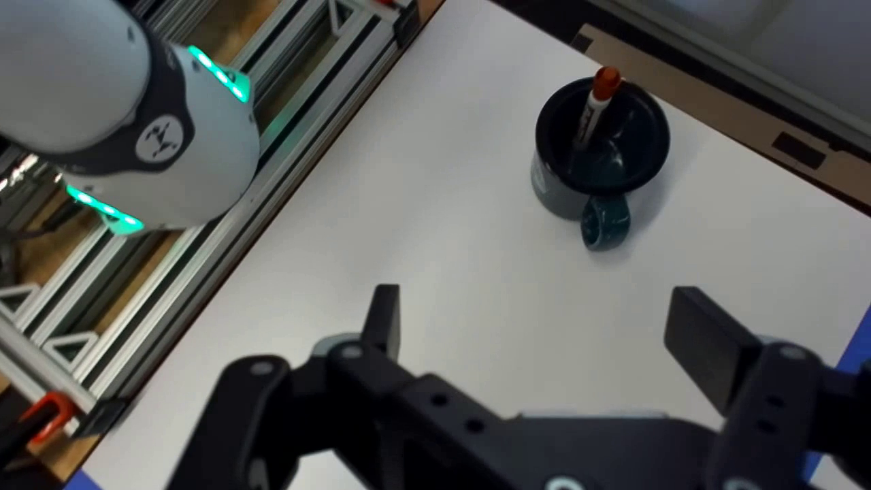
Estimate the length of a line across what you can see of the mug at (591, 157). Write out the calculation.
Physical size ≈ 12.5 cm
Edge pixels: (563, 217), (629, 82)
Size in the image = √((629 - 563)² + (217 - 82)²) = 150 px
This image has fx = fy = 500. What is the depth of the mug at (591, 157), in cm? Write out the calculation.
Distance from the camera = focal length × physical size / size in the image = 500 × 12.5 / 150 = 41.7 cm
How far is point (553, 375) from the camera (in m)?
0.448
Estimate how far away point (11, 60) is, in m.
0.262
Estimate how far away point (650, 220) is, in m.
0.471
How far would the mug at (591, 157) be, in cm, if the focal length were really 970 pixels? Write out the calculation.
Distance from the camera = focal length × physical size / size in the image = 970 × 12.5 / 150 = 80.8 cm
